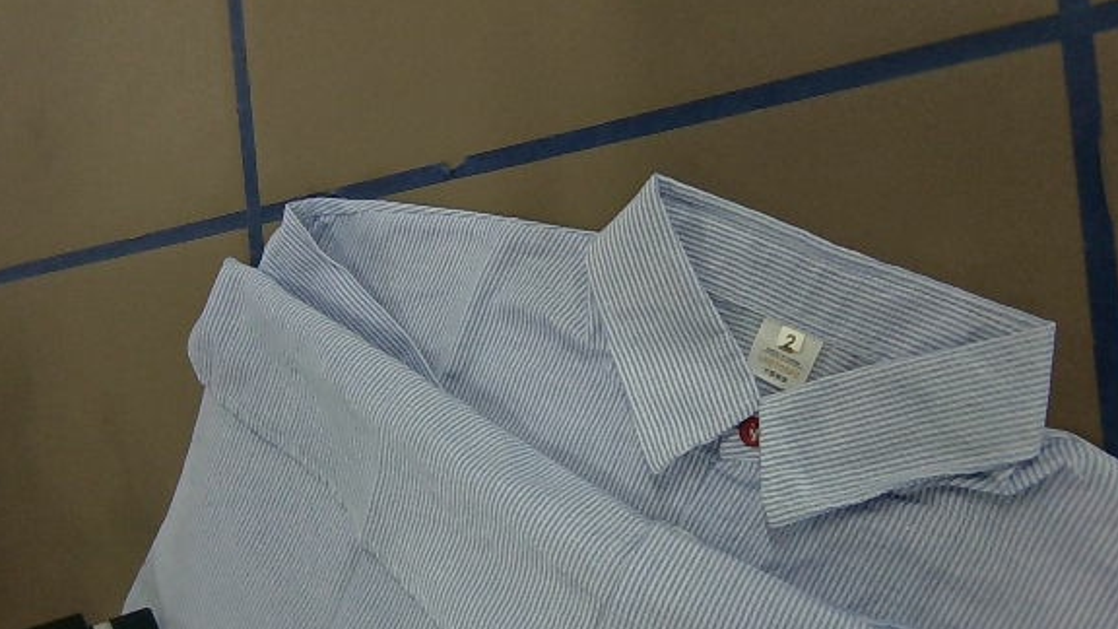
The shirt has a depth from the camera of 41.1cm.
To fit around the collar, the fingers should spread 9.9cm.
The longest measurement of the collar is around 17.3cm.
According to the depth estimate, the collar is 33.3cm from the camera.
